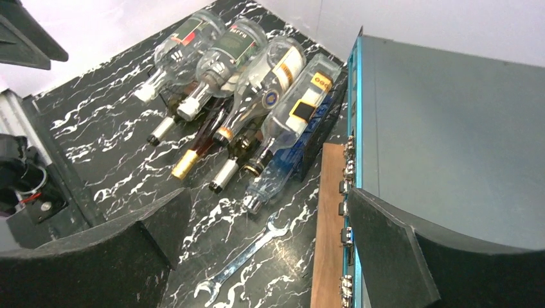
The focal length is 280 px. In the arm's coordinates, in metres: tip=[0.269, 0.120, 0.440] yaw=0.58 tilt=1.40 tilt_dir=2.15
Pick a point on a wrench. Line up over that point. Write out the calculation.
Wrench: pixel (211, 285)
Where the gripper would land: (272, 280)
Offset right in the picture: about -0.113 m
Offset up in the picture: about -0.006 m
Picture right, in the arm's axes = (cos(yaw), sin(yaw)) = (cos(0.58), sin(0.58)) = (0.836, 0.548)
Picture up, in the arm's axes = (-sin(yaw), cos(yaw)) = (-0.548, 0.836)
Move = offset right * picture right + offset up * picture up = -0.113 * (0.836, 0.548) + (-0.006) * (-0.548, 0.836) = (-0.091, -0.067) m
Target = tip + move = (0.269, 0.120) + (-0.091, -0.067) = (0.178, 0.053) m
Length of the move = sqrt((-0.091)^2 + (-0.067)^2) = 0.113 m
Lined up already (within 0.02 m)? 0.113 >= 0.02, so no
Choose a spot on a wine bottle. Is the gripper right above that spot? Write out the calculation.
Wine bottle: pixel (275, 67)
Where the gripper would land: (272, 280)
Offset right in the picture: about 0.011 m
Offset up in the picture: about 0.342 m
Picture right, in the arm's axes = (cos(yaw), sin(yaw)) = (cos(0.58), sin(0.58)) = (0.836, 0.548)
Picture up, in the arm's axes = (-sin(yaw), cos(yaw)) = (-0.548, 0.836)
Move = offset right * picture right + offset up * picture up = 0.011 * (0.836, 0.548) + 0.342 * (-0.548, 0.836) = (-0.178, 0.292) m
Target = tip + move = (0.269, 0.120) + (-0.178, 0.292) = (0.091, 0.412) m
Length of the move = sqrt((-0.178)^2 + 0.292^2) = 0.342 m
Lined up (within 0.02 m)? 0.342 >= 0.02, so no
